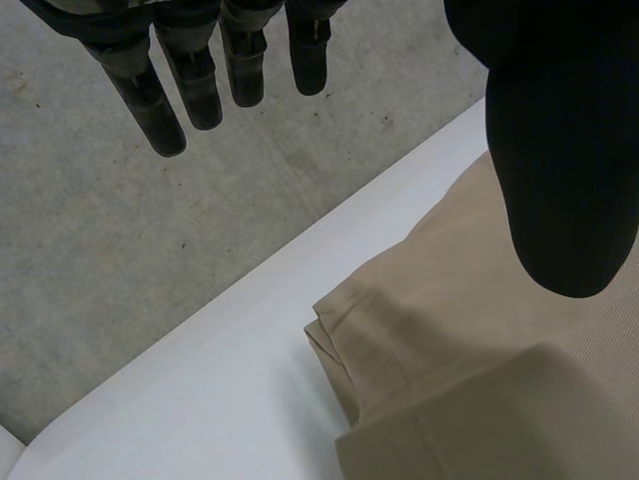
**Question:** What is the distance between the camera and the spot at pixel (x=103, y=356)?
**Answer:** Approximately 61.1 cm.

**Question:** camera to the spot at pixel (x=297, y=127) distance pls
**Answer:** Roughly 66.7 cm from the viewpoint.

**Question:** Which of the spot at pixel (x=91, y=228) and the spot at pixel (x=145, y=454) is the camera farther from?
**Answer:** It's the spot at pixel (x=91, y=228).

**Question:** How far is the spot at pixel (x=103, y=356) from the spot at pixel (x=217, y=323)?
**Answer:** Somewhere around 22.9 cm.

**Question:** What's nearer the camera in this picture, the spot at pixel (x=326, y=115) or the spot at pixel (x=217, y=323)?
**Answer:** The spot at pixel (x=217, y=323) is the nearer one.

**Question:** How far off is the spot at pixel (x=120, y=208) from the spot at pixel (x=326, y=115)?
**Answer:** Close to 36.9 cm.

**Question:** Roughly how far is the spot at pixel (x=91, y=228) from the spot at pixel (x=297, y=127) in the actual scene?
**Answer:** I get 36.0 cm.

